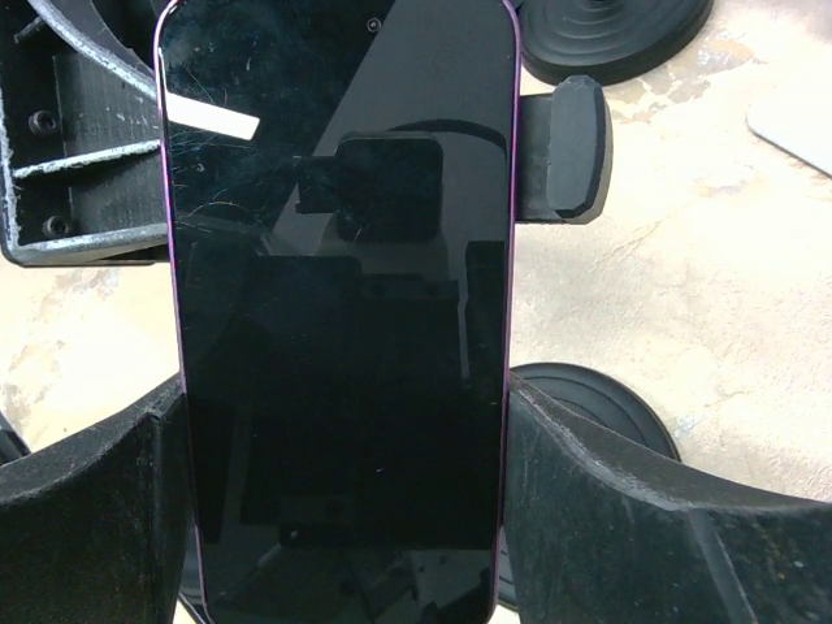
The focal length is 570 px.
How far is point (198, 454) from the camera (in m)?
0.123
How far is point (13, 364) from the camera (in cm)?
51.4
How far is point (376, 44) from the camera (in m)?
0.106
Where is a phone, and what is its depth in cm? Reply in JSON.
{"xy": [341, 103], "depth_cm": 10.8}
